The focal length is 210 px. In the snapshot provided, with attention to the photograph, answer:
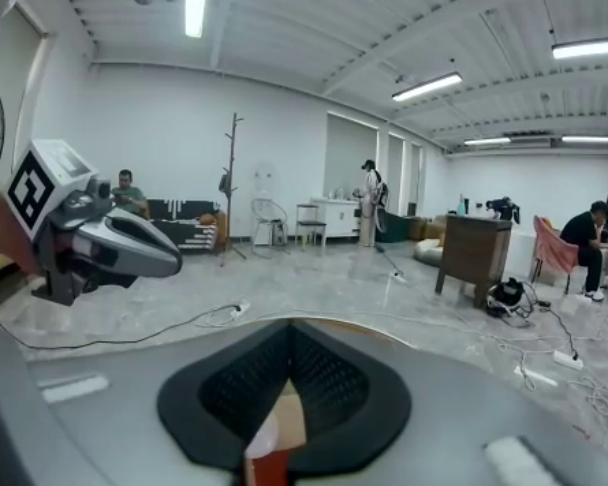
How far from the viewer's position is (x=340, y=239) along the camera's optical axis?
4.050 metres

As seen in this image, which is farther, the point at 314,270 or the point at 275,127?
the point at 275,127

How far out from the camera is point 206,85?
247.8cm

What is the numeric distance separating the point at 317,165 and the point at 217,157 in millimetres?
1753

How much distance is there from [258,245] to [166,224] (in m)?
1.430

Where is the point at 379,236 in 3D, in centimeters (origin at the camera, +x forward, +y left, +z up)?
(396.9, -147.9, 10.5)

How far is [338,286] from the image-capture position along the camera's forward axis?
1980mm

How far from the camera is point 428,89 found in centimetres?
230.1

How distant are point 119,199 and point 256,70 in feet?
9.208

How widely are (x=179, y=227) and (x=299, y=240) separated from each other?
6.838 feet

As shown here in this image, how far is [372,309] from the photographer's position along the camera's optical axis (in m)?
1.565

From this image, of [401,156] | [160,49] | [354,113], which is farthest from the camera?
[401,156]

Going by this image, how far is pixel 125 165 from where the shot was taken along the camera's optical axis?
228.9cm

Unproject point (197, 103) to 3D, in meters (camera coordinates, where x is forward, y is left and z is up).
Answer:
(2.502, 1.628, 2.125)

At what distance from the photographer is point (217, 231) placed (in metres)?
2.535

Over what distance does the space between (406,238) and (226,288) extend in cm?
415.9

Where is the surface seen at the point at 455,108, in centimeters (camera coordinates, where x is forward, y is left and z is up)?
(301.1, -298.8, 250.1)

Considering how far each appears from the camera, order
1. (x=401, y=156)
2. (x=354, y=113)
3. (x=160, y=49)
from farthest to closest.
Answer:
1. (x=401, y=156)
2. (x=354, y=113)
3. (x=160, y=49)

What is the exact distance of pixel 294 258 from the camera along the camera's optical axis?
2.722 metres

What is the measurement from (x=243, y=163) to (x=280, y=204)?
0.921 meters

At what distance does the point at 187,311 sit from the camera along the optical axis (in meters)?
1.281

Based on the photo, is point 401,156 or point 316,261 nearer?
point 316,261
